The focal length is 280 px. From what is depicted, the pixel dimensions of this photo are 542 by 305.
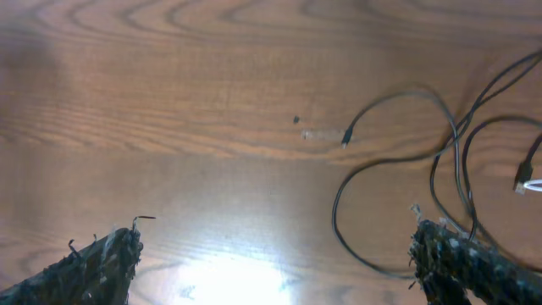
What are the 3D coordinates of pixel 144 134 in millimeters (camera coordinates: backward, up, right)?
(-478, 30, -216)

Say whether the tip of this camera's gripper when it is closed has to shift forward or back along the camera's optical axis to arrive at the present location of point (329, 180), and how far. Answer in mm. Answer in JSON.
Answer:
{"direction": "forward", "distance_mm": 334}

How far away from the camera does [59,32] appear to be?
52.3 centimetres

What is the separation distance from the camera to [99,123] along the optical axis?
49.2 centimetres

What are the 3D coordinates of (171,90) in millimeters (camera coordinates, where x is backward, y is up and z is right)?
(-480, 107, -169)

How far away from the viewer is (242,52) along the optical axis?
1.542 feet

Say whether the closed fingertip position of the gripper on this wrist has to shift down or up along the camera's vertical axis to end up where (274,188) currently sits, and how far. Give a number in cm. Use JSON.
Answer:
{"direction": "down", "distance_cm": 2.4}

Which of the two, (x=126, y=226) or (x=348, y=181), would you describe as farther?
(x=126, y=226)

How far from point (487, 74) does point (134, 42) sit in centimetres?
59.1

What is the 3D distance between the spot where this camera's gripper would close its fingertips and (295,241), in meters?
0.35

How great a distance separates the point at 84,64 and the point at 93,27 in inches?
2.91

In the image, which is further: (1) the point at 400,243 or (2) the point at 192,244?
(2) the point at 192,244

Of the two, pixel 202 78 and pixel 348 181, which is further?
pixel 202 78

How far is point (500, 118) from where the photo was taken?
1.330 ft

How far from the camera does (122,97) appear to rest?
1.611 ft

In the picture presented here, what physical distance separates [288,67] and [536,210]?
1.373 ft

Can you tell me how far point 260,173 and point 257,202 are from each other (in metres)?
0.05

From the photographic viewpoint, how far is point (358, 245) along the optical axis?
414 mm

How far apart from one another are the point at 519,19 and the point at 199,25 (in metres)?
0.51

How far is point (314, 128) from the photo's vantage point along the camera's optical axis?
0.44 metres

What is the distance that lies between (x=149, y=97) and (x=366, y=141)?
375mm

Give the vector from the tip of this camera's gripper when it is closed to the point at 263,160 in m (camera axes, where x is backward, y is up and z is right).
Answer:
(-0.351, 0.020, -0.007)

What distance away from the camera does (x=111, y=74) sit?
19.64 inches

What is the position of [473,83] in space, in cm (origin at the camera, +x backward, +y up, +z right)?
(-41.6, 10.4, 31.4)

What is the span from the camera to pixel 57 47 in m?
0.52
